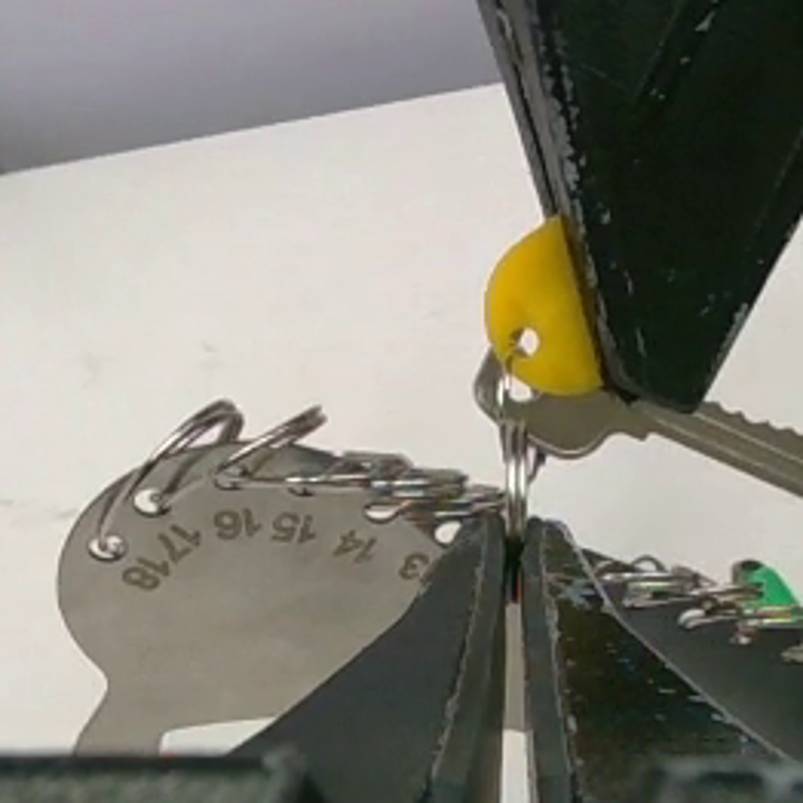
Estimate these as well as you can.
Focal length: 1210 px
Which horizontal direction in the camera image points from the silvery numbered tag @ (219, 596) toward the yellow tag @ (537, 326): right or left?
=> right
If a scanner bar swept this photo starting at its right side, which would it pass over sooner, the yellow tag @ (537, 326) or the silvery numbered tag @ (219, 596)?
=> the yellow tag
